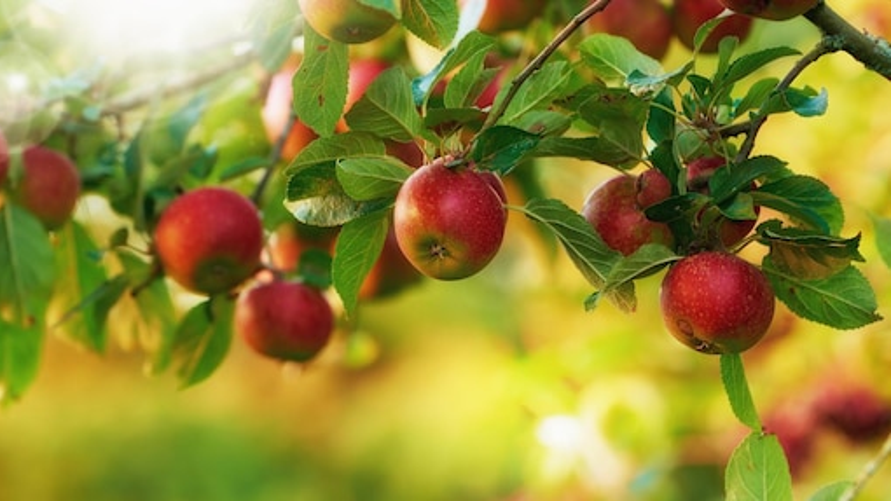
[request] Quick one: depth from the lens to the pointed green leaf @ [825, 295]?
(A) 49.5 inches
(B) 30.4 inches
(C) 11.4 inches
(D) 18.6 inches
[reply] A
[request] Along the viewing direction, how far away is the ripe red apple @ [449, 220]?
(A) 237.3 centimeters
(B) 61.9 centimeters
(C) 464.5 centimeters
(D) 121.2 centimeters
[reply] D
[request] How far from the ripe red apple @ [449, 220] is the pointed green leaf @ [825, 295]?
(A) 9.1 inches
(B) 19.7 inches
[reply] A
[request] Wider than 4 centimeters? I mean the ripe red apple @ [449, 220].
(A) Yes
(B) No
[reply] A
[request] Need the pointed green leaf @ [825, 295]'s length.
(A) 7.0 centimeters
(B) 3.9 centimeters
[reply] A
